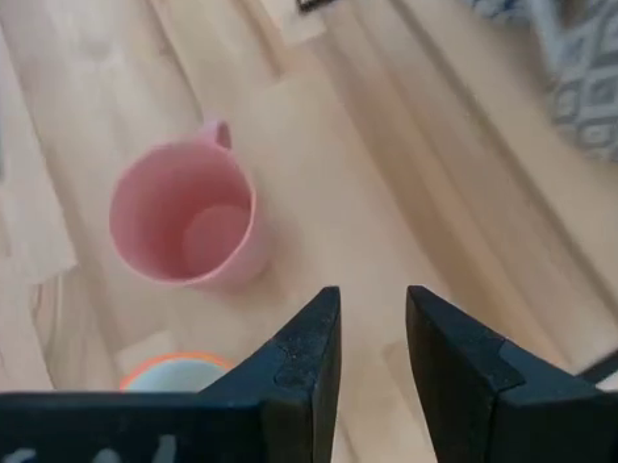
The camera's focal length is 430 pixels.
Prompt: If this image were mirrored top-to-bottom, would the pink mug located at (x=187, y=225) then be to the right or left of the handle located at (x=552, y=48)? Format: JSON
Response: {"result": "left"}

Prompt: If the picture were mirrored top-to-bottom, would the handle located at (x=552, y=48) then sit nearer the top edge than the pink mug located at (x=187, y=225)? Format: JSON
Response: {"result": "no"}

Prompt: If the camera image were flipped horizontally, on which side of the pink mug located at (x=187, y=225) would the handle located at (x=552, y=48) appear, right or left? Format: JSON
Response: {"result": "left"}

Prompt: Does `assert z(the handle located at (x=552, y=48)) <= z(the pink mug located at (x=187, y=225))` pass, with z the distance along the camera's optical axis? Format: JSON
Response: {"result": "yes"}

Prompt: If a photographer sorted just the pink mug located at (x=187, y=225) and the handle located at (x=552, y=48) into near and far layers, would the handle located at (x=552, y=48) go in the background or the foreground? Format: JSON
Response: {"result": "the foreground"}

